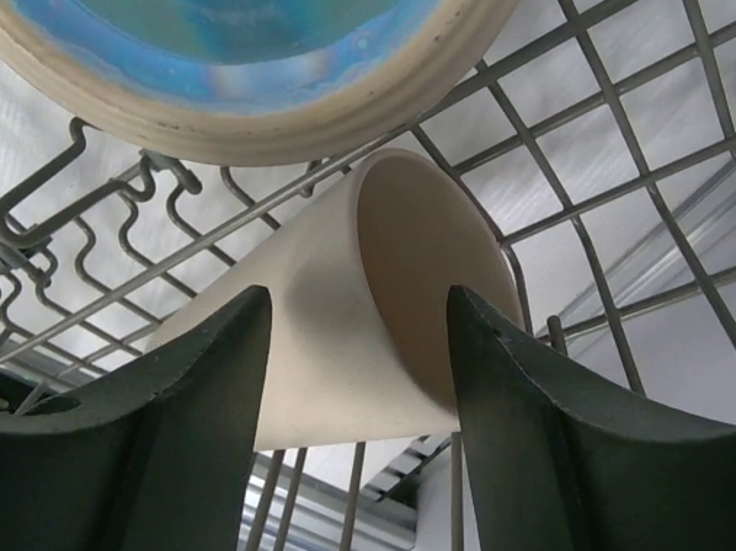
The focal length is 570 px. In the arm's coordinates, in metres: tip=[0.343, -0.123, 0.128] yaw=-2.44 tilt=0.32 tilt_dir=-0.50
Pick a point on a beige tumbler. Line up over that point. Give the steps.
Beige tumbler: pixel (329, 320)
Going straight down, the gripper lands at: (356, 298)
Error right in the picture: about -0.006 m
Error up in the picture: about -0.003 m
Picture right, in the arm's axes = (cos(yaw), sin(yaw)) = (cos(-2.44), sin(-2.44)) = (-0.764, -0.645)
Picture up, in the arm's axes = (-sin(yaw), cos(yaw)) = (0.645, -0.764)
Move = error right * picture right + error up * picture up = -0.006 * (-0.764, -0.645) + (-0.003) * (0.645, -0.764) = (0.003, 0.006) m
Goal = tip + move = (0.343, -0.123) + (0.003, 0.006) = (0.346, -0.117) m
Length of the move = sqrt(0.003^2 + 0.006^2) = 0.007 m
Lined up to begin with (within 0.02 m)? 0.007 < 0.02, so yes
